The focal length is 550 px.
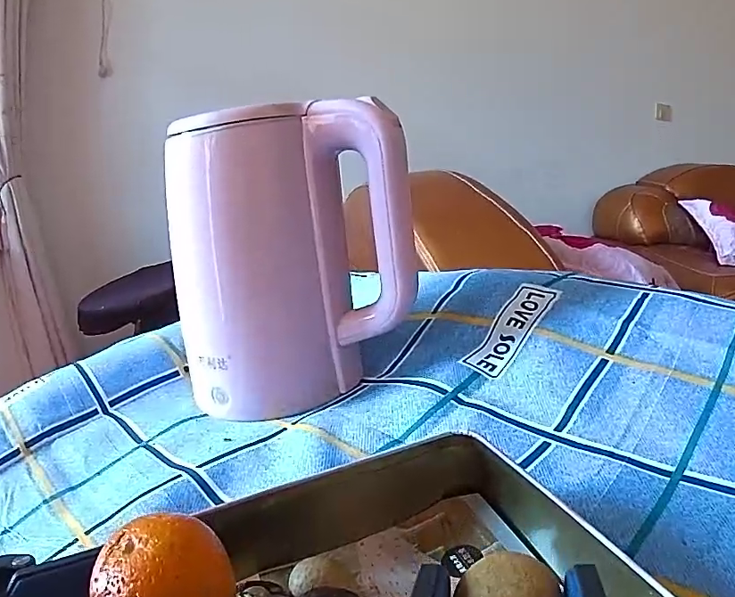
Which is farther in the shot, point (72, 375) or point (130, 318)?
point (130, 318)

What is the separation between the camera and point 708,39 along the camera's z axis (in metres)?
2.25

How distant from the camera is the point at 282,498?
8.54 inches

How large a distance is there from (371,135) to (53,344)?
1975 mm

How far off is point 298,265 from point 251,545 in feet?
0.64

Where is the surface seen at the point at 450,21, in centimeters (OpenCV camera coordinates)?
(27.4, -120.9, 213.5)

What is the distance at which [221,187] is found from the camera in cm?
35.1

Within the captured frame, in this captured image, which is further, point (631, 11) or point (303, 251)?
point (631, 11)

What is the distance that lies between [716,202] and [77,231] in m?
2.80

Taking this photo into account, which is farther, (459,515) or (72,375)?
(72,375)

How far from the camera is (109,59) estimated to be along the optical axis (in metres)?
1.96

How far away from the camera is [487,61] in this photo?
7.203 feet

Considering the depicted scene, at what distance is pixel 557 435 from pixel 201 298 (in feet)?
0.84

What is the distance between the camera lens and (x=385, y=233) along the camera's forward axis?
35.0cm

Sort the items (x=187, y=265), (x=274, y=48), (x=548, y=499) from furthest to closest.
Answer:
(x=274, y=48), (x=187, y=265), (x=548, y=499)

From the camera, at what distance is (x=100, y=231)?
211.8 centimetres

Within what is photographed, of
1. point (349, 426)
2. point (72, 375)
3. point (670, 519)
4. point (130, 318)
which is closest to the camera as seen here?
point (670, 519)

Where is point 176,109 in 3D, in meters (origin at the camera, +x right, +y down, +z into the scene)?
(-0.802, -0.799, 2.063)

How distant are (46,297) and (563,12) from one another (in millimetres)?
2409

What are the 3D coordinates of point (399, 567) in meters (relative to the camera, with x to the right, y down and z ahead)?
(0.011, 0.116, 0.219)

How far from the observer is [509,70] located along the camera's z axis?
2221mm

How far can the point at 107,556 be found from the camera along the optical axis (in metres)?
0.13

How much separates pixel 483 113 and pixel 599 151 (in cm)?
59.4
